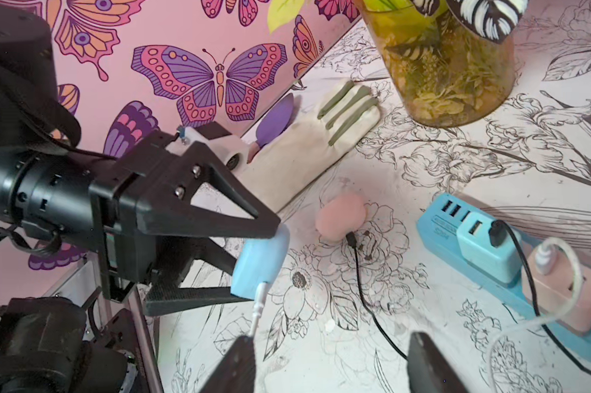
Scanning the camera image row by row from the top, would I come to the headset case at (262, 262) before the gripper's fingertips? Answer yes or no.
Yes.
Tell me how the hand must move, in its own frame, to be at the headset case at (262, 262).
4.5 cm to the left, 6.4 cm down, 10.5 cm forward.
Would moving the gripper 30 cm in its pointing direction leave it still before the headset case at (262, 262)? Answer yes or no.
No.
